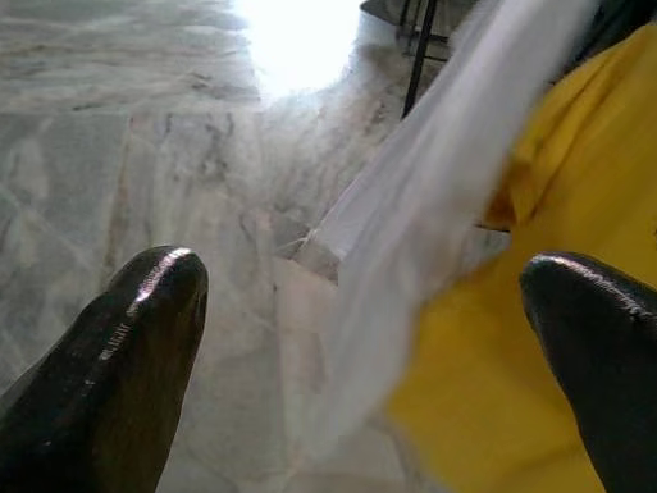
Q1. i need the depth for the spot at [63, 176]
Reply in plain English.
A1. Estimated at 41.0in.

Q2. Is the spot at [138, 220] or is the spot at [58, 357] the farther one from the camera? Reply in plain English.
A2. The spot at [138, 220] is farther.

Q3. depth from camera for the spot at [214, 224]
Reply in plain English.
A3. 40.3in, roughly.

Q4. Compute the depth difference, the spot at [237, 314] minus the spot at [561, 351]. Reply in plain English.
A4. The spot at [237, 314] is 32.1in farther back.

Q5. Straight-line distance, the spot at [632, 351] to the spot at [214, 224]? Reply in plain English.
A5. ~39.0in

